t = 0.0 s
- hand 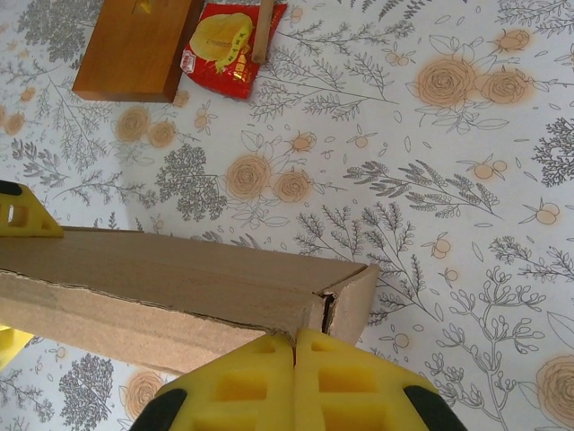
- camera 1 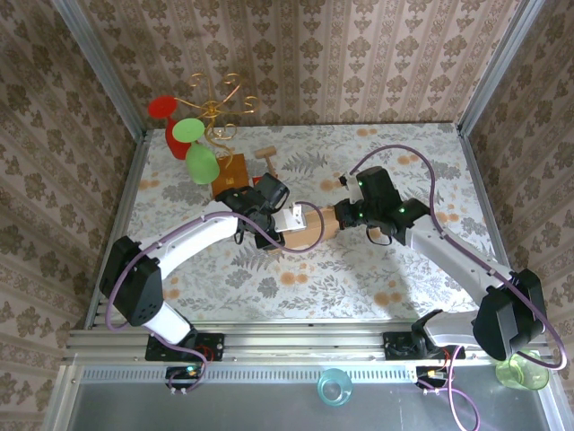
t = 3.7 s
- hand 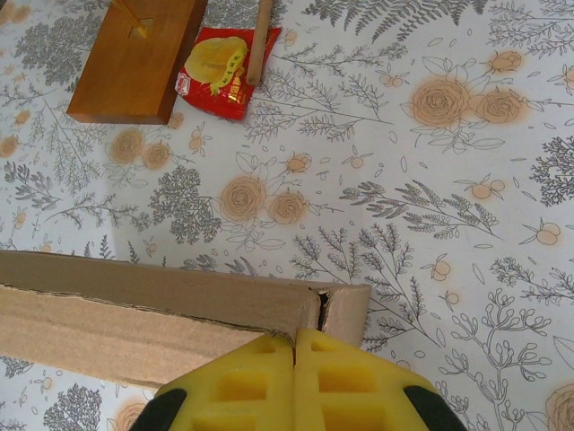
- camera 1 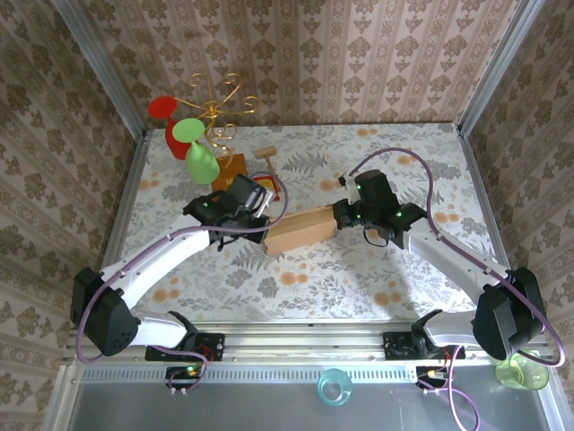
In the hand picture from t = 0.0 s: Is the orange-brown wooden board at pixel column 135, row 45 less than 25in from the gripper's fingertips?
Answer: Yes
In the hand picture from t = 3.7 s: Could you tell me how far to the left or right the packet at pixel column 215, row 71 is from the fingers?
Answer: Roughly 2.6in left for the packet at pixel column 215, row 71.
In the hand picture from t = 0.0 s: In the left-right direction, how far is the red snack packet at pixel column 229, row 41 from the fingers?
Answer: Roughly 2.1in left.
